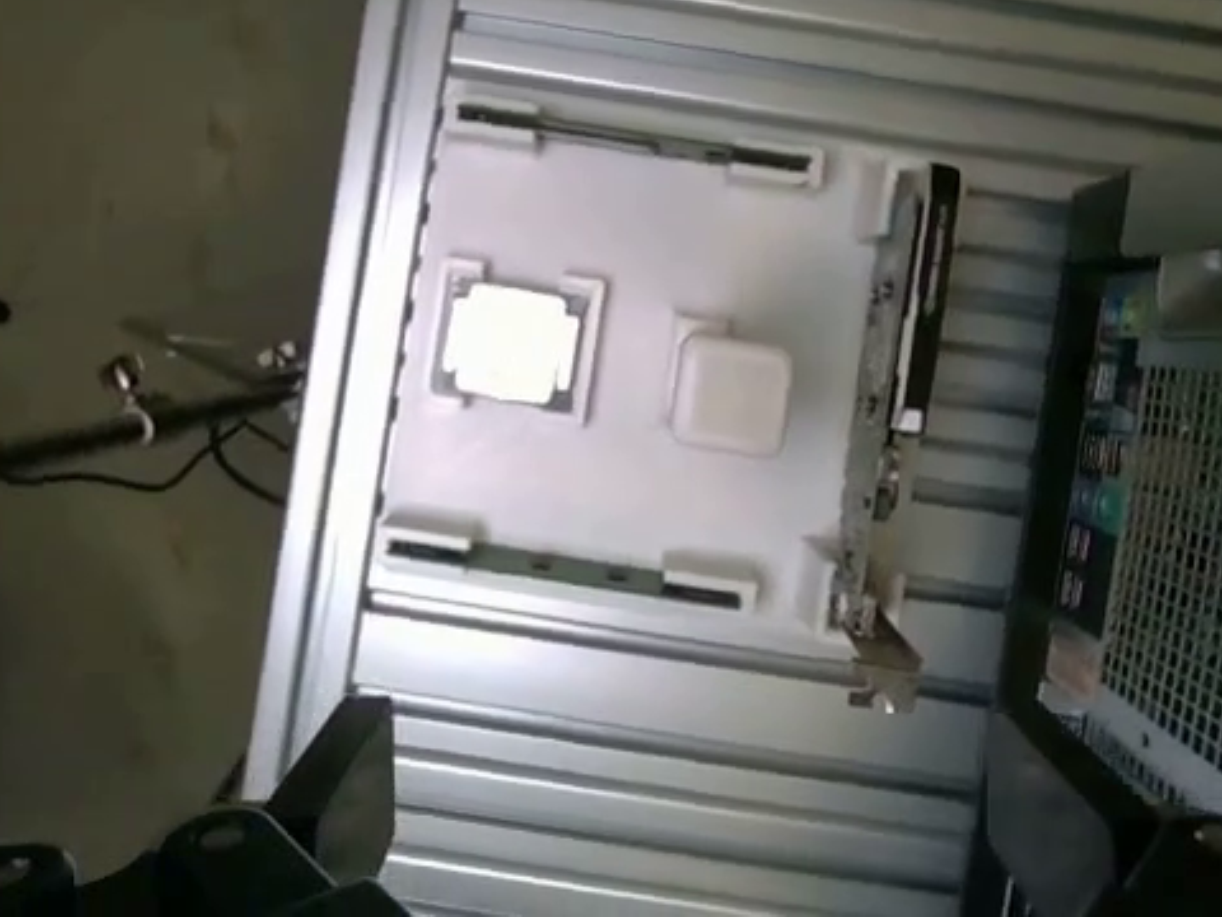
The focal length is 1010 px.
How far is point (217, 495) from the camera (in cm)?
128.2
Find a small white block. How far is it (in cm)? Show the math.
Pixel: (729, 406)
Edge pixels: (675, 384), (788, 404)
Apparent size = √((788 − 675)² + (404 − 384)²) = 115 px
Physical size ≈ 2.9 cm
Distance from the camera = focal length × physical size ÷ apparent size = 1010 × 2.9 ÷ 115 = 25.5 cm
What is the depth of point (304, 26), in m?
1.287
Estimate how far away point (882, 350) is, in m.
0.344
